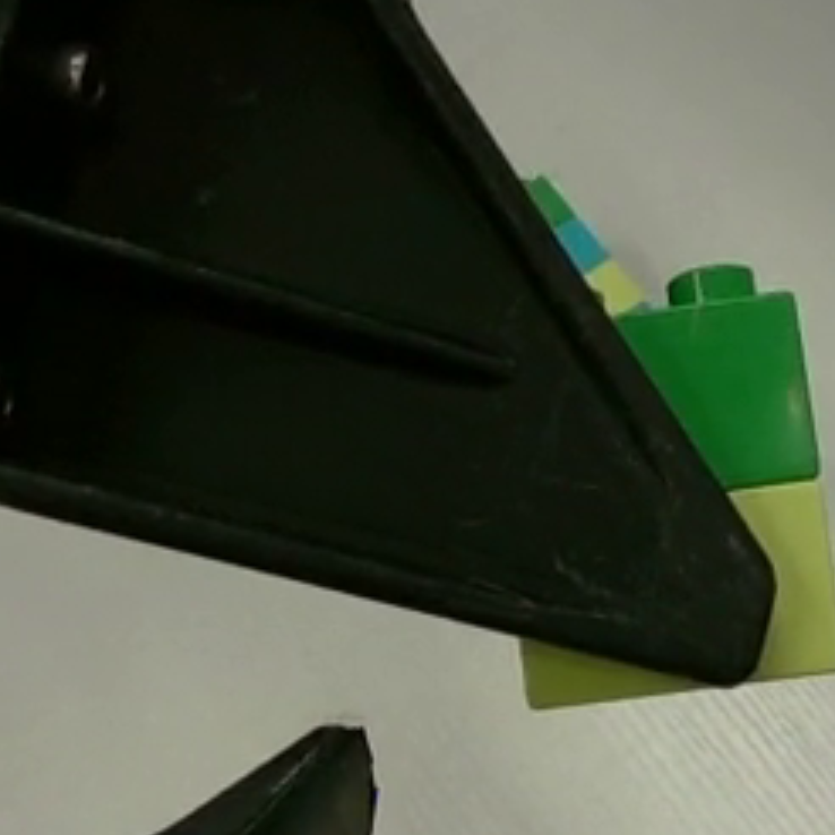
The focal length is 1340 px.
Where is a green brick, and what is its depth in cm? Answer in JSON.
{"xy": [717, 351], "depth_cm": 13.3}
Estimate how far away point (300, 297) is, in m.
0.121
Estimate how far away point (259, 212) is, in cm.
12.3
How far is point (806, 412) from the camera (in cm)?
13.3
